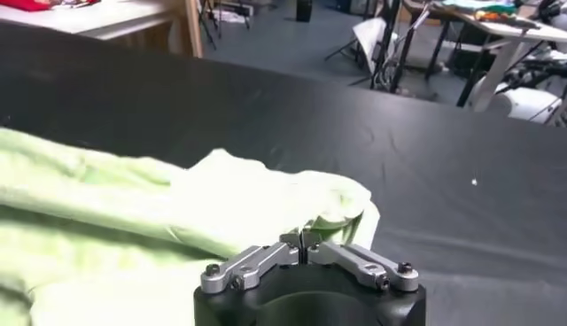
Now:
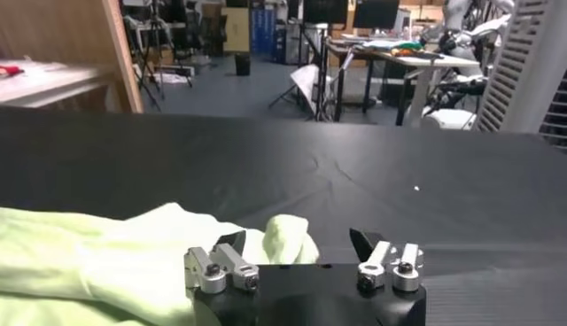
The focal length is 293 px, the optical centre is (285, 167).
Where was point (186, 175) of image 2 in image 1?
[243, 130]
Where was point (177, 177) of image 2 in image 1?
[235, 131]
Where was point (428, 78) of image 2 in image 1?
[513, 49]
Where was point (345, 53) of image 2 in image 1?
[420, 10]
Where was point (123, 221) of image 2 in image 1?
[187, 170]
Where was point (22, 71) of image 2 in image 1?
[99, 1]
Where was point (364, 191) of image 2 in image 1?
[416, 175]
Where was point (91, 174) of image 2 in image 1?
[159, 116]
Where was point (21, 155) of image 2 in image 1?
[100, 88]
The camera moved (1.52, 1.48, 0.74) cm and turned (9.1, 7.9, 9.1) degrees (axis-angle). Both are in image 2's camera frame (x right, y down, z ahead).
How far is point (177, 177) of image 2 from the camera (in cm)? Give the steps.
Same point in image 1: (235, 131)
Lens distortion: small
With the camera's turn undone = (235, 131) rotated by (-9.1, -7.9, -9.1) degrees = (191, 189)
Shift in x = 191 − 177 = 14 px
Pixels from centre = 191 − 285 = -94 px
Depth = (focal length × move right − pixels from centre × move ahead) ÷ shift = (293 × 1.52 − (-94) × 0.74) ÷ 14 = (445.36 − (-69.56)) ÷ 14 = 514.92 ÷ 14 = 36.8 cm
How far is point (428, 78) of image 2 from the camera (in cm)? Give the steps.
Same point in image 1: (513, 49)
Lens distortion: small
With the camera's turn undone = (513, 49) rotated by (-9.1, -7.9, -9.1) degrees = (430, 81)
Shift in y = 81 − 78 = 3 px, too small to triangulate
Depth ≈ 143.4 cm
